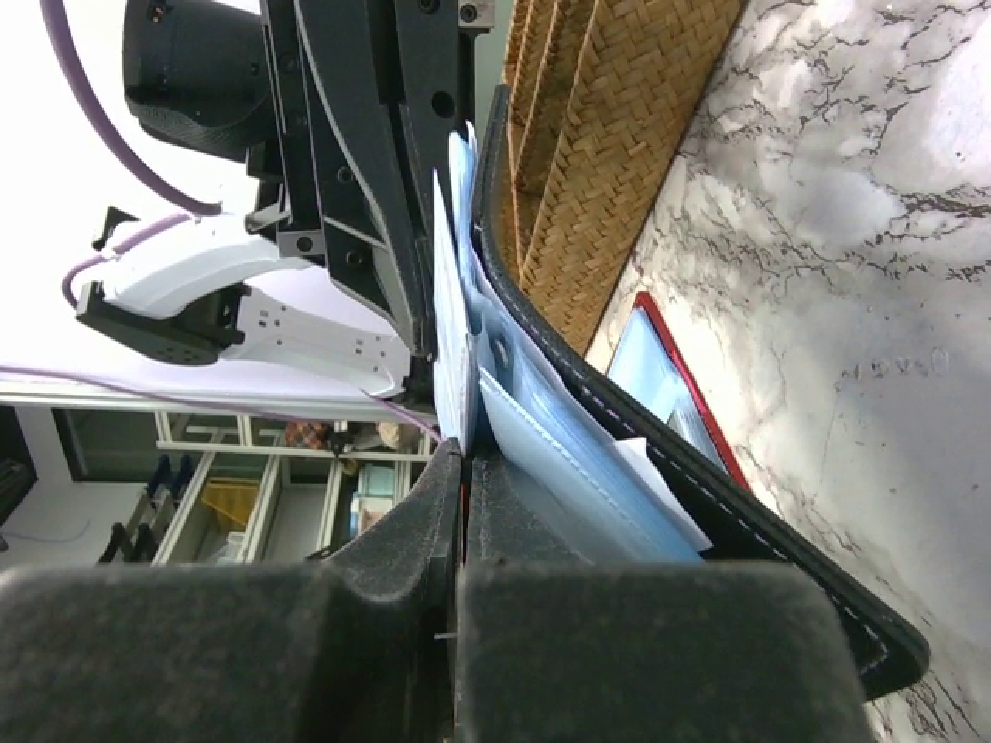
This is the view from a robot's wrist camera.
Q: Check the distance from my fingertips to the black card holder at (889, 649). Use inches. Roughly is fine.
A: The gap is 4 in.
